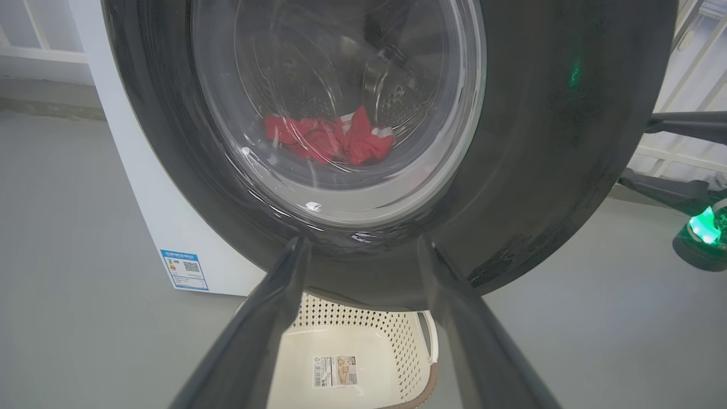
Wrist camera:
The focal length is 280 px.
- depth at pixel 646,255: 887 mm.
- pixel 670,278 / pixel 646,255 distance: 99 mm.
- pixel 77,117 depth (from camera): 1021 mm.
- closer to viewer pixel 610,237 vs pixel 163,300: Pixel 163,300.
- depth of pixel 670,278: 807 mm.
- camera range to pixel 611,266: 821 mm.
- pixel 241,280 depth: 535 mm.
